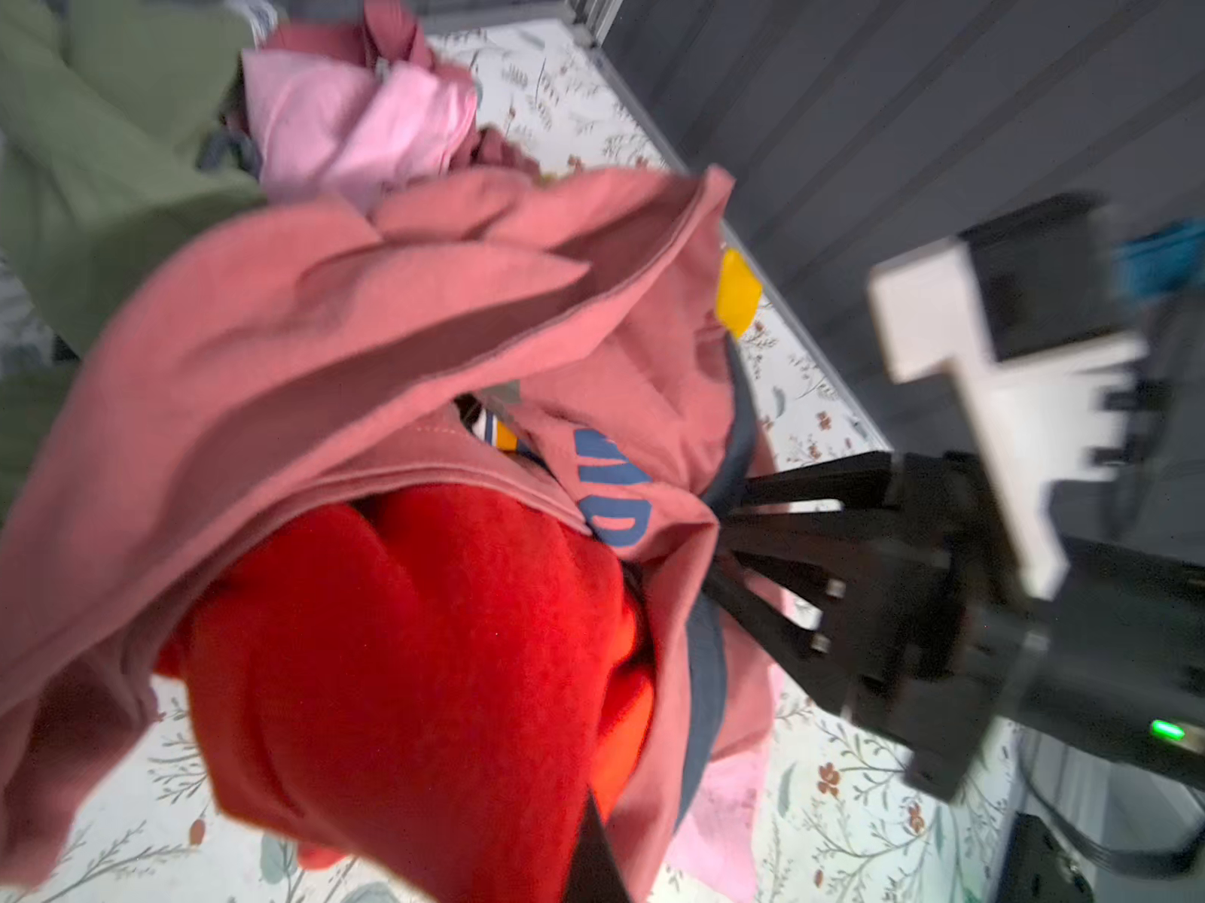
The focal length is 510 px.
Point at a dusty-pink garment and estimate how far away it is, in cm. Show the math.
Position in the image: (349, 133)
Edges: (249, 123), (460, 144)
Span in pixels = √((460 - 249)² + (144 - 123)²) = 212 px
Physical span ≈ 10.0 cm
Distance from the camera = focal length × physical span / span in pixels = 510 × 10.0 / 212 = 24.1 cm
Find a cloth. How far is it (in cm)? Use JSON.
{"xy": [103, 86], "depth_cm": 21.1}
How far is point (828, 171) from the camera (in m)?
0.462
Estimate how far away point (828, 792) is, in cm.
31.9
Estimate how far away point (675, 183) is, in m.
0.213
